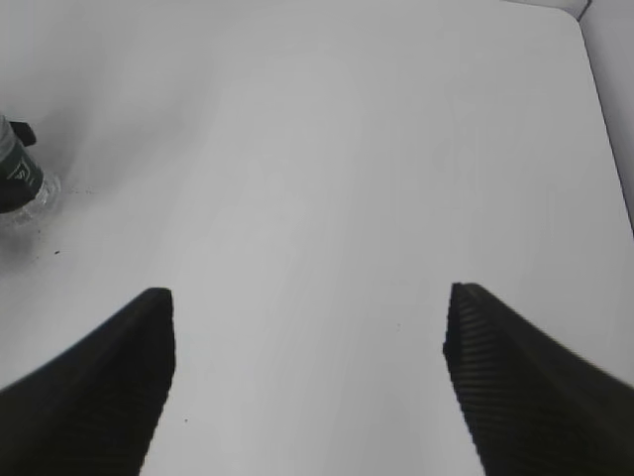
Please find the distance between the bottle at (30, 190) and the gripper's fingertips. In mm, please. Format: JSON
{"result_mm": 353}
